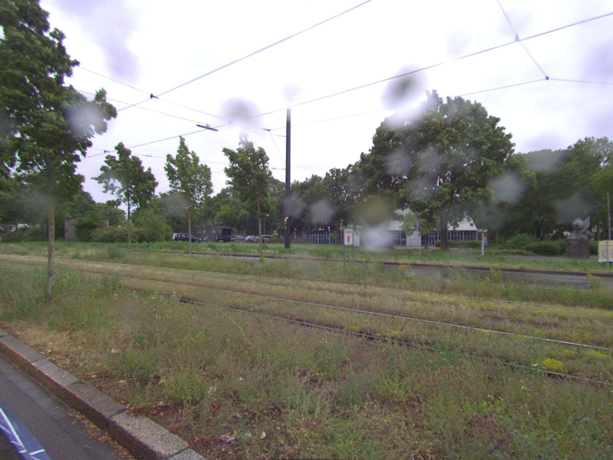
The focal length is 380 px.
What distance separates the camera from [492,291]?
929cm

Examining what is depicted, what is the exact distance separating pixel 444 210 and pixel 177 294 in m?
26.4

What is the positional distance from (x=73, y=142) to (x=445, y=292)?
29.9 ft

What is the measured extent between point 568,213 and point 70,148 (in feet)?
177

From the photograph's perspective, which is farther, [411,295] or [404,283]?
[404,283]

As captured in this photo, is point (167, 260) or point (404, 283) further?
point (167, 260)

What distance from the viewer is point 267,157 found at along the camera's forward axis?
18.0 meters

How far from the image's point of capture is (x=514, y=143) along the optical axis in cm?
2772

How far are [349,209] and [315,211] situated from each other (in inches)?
296

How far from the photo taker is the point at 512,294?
9.00 m

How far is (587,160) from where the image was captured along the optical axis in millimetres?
61512

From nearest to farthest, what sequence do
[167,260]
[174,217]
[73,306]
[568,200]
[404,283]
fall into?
[73,306], [404,283], [167,260], [568,200], [174,217]

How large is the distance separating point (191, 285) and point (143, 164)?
16266mm

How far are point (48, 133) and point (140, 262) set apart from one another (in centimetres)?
1368

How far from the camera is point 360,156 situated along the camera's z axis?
37.2 metres

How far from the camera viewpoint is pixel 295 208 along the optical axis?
5276cm

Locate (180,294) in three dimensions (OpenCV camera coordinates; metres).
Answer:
(-3.07, 1.53, 9.36)

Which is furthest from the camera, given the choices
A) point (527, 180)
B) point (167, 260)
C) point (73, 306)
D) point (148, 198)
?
point (527, 180)

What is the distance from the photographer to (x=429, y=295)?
8.98 m

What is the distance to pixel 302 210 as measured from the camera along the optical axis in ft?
170

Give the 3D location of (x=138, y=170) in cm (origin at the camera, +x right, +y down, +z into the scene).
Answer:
(-1061, -366, 2413)

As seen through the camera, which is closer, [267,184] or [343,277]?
[343,277]

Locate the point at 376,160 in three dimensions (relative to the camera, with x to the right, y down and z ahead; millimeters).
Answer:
(5574, -5423, 30605)
